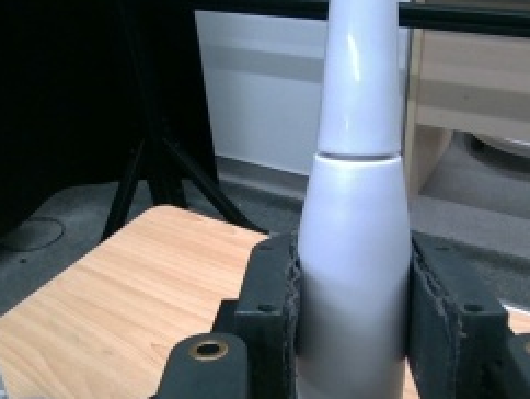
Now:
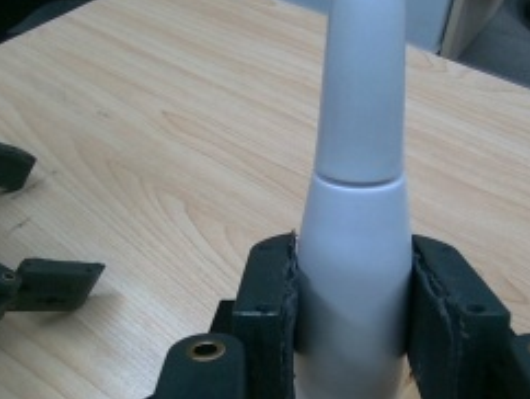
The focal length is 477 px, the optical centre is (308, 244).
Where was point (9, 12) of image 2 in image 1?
[24, 204]
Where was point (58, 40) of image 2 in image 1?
[71, 287]
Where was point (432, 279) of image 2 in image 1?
on the gripper
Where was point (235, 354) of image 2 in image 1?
on the gripper
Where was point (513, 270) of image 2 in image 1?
out of view
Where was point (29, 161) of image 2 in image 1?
out of view
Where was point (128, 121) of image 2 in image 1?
[125, 356]
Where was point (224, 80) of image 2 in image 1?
[197, 308]
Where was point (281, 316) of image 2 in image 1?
on the gripper
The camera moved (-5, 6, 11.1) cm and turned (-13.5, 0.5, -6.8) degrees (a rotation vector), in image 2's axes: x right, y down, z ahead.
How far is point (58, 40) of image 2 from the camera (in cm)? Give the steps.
Same point in image 1: (71, 287)
Lens distortion: small
Without the rotation = (71, 287) rotated by (13.5, -0.5, 6.8) degrees = (66, 145)
Parallax in y = 145 - 40 = 105 px
Pixels from centre = 145 - 244 = -99 px
Depth = (focal length * move down - pixels from centre * move ahead) / parallax = (477 * 6 - (-99) * 11.1) / 105 = (2862 - (-1098.9)) / 105 = 3960.9 / 105 = 37.7 cm
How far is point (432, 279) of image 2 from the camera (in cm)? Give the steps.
Same point in image 1: it moves with the camera, so can't triangulate
Depth by eye: about 8.8 cm
